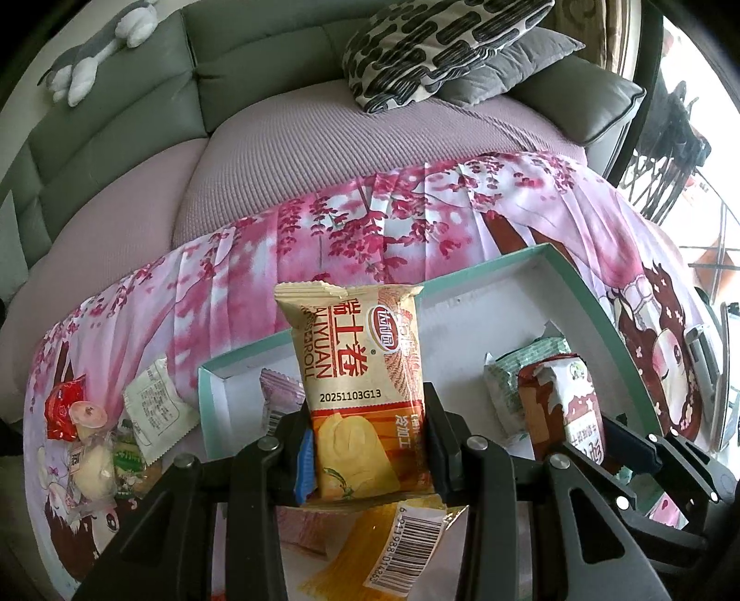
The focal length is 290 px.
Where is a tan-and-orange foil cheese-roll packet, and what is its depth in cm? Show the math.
Pixel: (355, 339)
Endpoints: (305, 392), (422, 386)
Apparent span = √((422 - 305)² + (392 - 386)²) = 117 px
True span ≈ 4.2 cm
Depth = focal length × true span / apparent span = 290 × 4.2 / 117 = 10.4 cm
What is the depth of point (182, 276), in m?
0.260
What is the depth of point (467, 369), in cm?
18.5
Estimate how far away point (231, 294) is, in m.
0.237
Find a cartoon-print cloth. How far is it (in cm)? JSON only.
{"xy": [415, 224], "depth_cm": 25.6}
